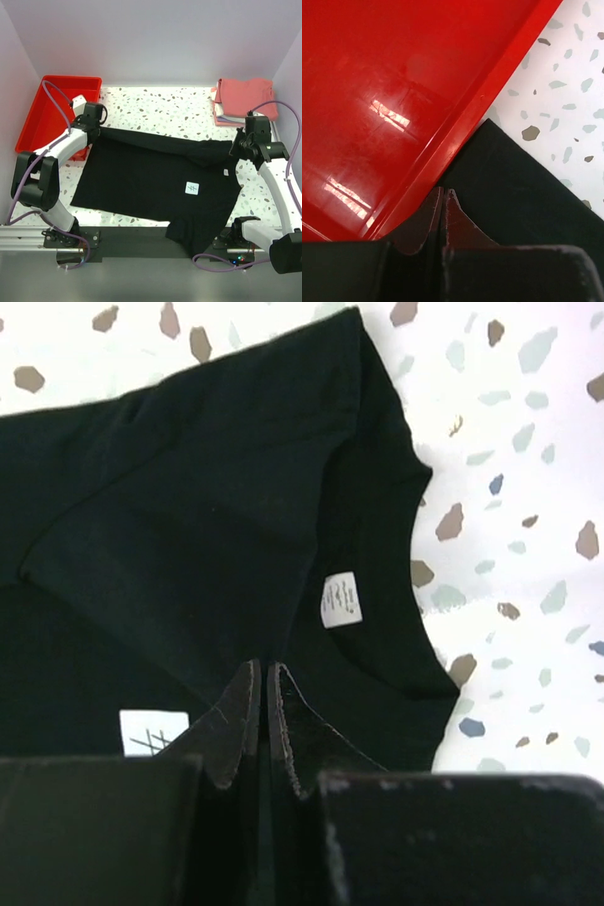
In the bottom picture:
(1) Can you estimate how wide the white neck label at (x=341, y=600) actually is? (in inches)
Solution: 0.9 in
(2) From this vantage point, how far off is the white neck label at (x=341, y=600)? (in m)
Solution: 0.301 m
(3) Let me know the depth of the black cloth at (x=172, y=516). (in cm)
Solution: 30.3 cm
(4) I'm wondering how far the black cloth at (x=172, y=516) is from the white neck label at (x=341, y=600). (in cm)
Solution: 11.5 cm
